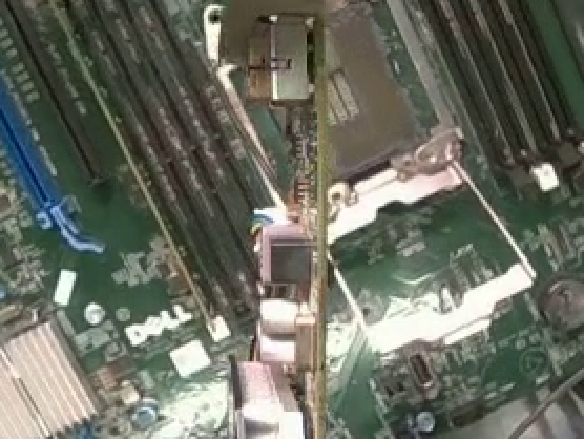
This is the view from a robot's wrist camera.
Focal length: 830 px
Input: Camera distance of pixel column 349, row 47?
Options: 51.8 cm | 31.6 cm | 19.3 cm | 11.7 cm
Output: 31.6 cm
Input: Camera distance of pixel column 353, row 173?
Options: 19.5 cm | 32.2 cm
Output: 32.2 cm
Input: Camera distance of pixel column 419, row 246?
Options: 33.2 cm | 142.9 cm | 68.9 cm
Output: 33.2 cm
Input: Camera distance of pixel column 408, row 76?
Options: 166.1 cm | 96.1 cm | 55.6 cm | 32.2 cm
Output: 32.2 cm
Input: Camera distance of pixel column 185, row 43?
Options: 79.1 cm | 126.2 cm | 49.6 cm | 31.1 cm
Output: 31.1 cm
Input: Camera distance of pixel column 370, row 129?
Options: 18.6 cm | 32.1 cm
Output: 32.1 cm
